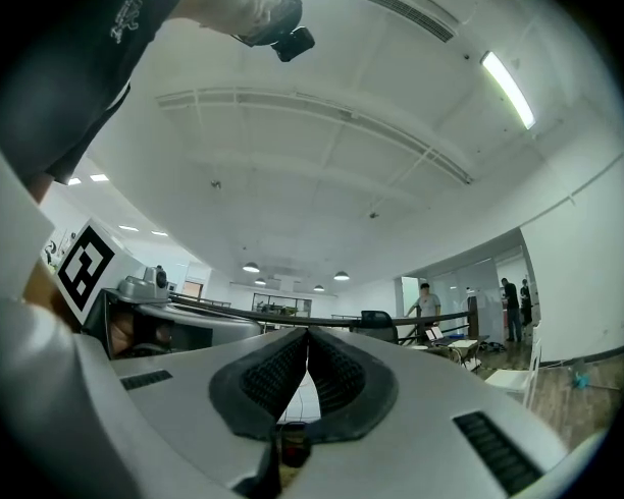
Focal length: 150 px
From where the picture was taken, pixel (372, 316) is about 1.33 m away.
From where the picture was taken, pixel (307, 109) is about 1.61 m away.
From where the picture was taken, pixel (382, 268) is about 4.55 m away.
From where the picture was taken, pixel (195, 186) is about 2.81 m away.
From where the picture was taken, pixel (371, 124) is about 1.72 m away.
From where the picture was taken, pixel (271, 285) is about 5.92 m away.
